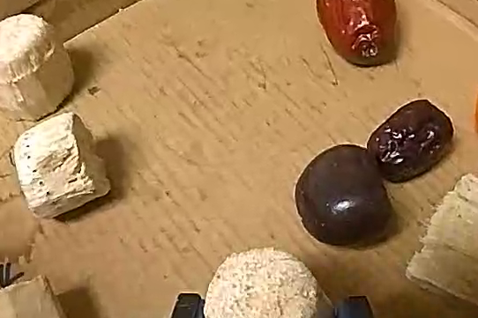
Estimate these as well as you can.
Q: Which direction, right or left, must x grow across the image so that the round pale cake gets a smaller x than the red date?
A: Right
Q: To avoid crossing, the arm entering from the image's right edge should take which object, the red date or the round pale cake?
A: The red date
Q: First claim: the red date is not nearer the camera than the round pale cake. Second claim: the round pale cake is not nearer the camera than the red date. Which is accurate, the second claim or the first claim?
A: The first claim
Q: Someone directly behind the camera, looking where it looks, wants to face the dark plum. Should they turn right or left?
A: Right
Q: If the robot grabbed at the view's centre and missed the dark plum, which way should the next attempt move, right or left?
A: Right
Q: Which direction should the round pale cake be pushed, toward the camera or away from the camera, so it ends up the same distance from the lens as the red date?
A: Away from the camera
